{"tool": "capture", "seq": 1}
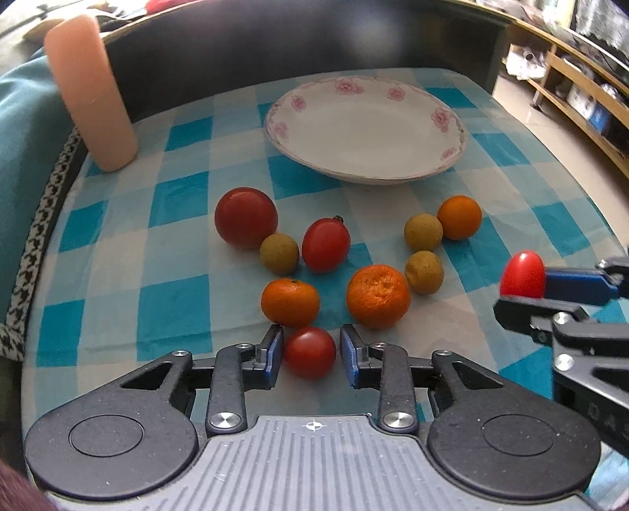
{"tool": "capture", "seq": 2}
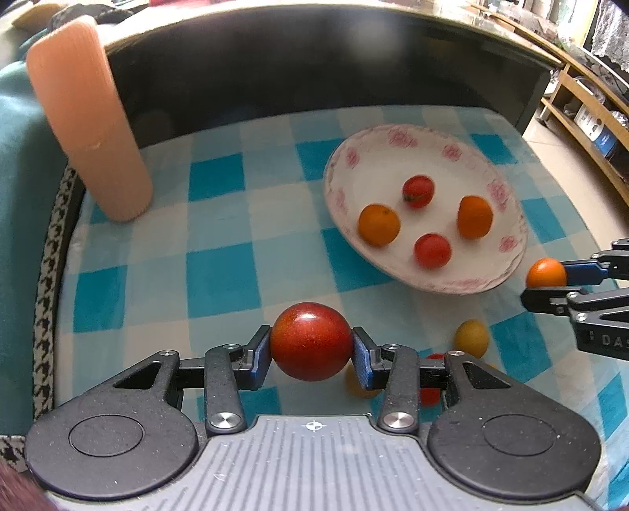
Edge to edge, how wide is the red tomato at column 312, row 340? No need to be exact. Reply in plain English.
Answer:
The red tomato at column 312, row 340: about 4 centimeters.
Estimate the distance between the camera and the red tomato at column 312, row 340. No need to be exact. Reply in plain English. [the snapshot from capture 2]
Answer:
Roughly 12 centimeters.
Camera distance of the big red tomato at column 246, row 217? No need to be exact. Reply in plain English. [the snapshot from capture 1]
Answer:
About 18 centimeters from the camera.
